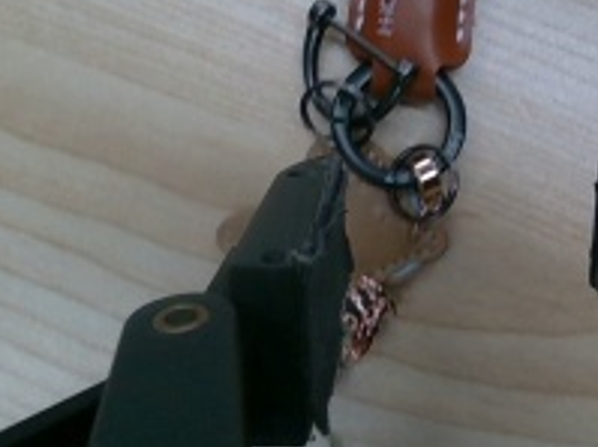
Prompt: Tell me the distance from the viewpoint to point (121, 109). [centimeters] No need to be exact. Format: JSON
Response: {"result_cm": 15}

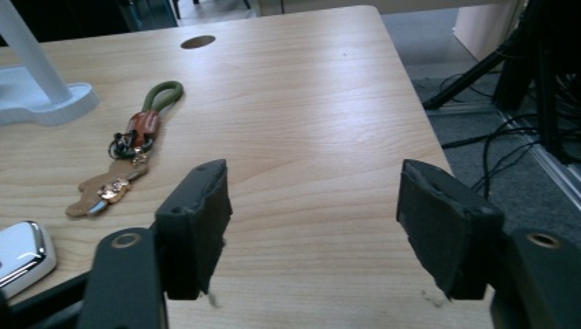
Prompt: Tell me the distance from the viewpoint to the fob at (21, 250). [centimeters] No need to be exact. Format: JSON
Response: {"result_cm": 15}

